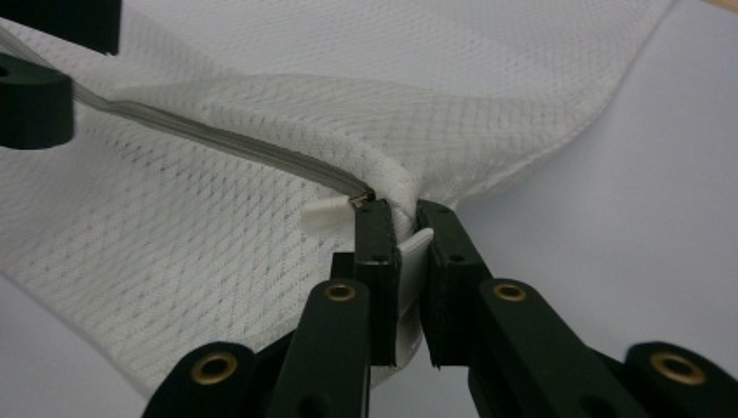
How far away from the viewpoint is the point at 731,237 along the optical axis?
7.58 inches

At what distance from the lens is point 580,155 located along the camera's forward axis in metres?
0.214

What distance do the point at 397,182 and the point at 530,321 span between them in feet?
0.178

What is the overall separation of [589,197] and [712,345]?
81 mm

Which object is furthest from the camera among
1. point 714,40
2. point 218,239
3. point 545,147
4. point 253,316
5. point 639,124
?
point 714,40

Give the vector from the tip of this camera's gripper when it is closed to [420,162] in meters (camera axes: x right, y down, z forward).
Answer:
(0.007, -0.021, 0.004)

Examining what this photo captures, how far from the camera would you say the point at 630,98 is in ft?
0.799

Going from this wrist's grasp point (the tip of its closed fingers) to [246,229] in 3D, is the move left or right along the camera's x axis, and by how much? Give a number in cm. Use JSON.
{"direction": "left", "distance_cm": 5.8}

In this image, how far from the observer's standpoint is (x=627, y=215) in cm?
19.6

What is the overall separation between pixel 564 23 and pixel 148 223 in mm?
309

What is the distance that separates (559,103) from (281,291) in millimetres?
201

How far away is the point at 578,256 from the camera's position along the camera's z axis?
181mm

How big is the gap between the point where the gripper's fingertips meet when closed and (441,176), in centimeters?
2.8

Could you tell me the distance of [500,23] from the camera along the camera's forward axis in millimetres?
278

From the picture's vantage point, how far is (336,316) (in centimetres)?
6.3

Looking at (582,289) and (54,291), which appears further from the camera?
(582,289)

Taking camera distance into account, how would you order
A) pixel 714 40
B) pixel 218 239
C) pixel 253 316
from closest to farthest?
pixel 253 316 < pixel 218 239 < pixel 714 40

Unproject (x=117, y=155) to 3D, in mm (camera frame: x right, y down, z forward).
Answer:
(-120, -25, 180)

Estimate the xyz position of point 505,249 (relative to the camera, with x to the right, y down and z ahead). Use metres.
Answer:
(0.065, 0.020, 0.180)

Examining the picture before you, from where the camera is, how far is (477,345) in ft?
0.235

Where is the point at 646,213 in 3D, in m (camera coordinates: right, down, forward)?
(0.146, 0.002, 0.197)

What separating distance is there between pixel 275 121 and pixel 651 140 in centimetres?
22.3

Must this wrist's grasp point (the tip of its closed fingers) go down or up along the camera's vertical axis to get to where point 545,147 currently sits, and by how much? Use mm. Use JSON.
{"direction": "up", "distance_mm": 37}

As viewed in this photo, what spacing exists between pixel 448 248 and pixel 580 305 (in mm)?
123

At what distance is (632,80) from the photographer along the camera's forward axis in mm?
253

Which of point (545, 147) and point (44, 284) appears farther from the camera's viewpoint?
point (545, 147)

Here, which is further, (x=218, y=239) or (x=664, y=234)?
(x=664, y=234)
